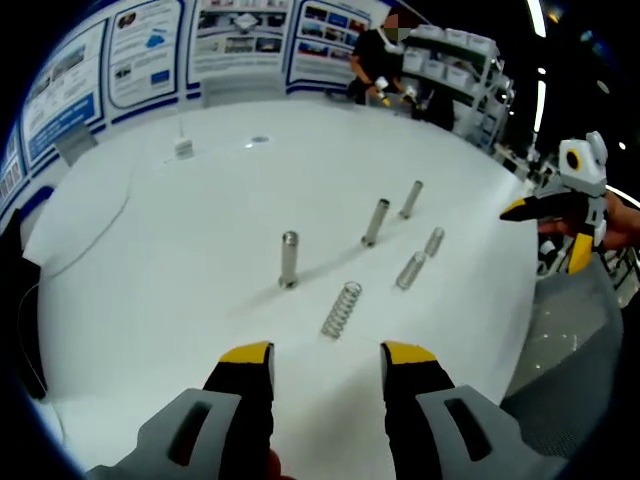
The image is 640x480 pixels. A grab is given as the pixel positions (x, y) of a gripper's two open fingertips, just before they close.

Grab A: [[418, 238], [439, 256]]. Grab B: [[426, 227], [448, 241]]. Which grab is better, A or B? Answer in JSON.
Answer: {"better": "B", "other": "slips"}

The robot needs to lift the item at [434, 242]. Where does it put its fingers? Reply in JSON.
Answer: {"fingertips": [[422, 232], [447, 249]]}

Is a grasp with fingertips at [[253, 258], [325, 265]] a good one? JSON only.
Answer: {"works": true}

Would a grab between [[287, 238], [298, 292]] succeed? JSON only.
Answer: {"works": true}

